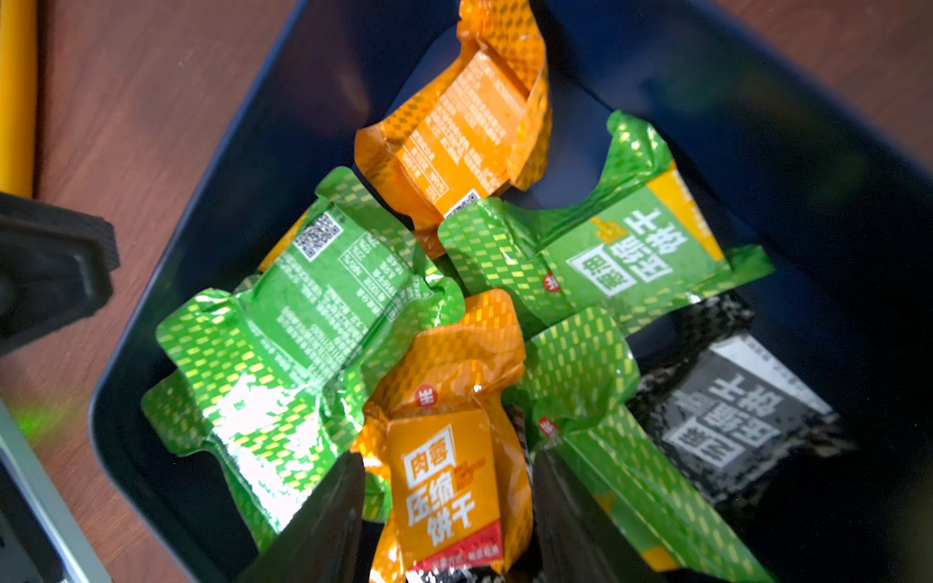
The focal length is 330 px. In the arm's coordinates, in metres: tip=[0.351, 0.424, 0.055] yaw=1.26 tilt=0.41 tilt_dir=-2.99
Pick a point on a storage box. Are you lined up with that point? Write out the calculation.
Storage box: at (802, 185)
Spot straight below the gripper: (456, 475)
Error right in the image ≈ 0.080 m
Error up in the image ≈ 0.076 m
Image right, in the arm's axes = (cos(yaw), sin(yaw)) = (cos(1.26), sin(1.26)) = (0.306, 0.952)
Image up, in the arm's axes = (-sin(yaw), cos(yaw)) = (-0.952, 0.306)
Move = error right × image right + error up × image up = 0.080 × (0.306, 0.952) + 0.076 × (-0.952, 0.306) = (-0.048, 0.099) m
Target = tip + move = (0.351, 0.424) + (-0.048, 0.099) = (0.303, 0.523) m
Length of the move = √((-0.048)² + 0.099²) = 0.110 m
Lined up (within 0.02 m)? 0.110 ≥ 0.02, so no
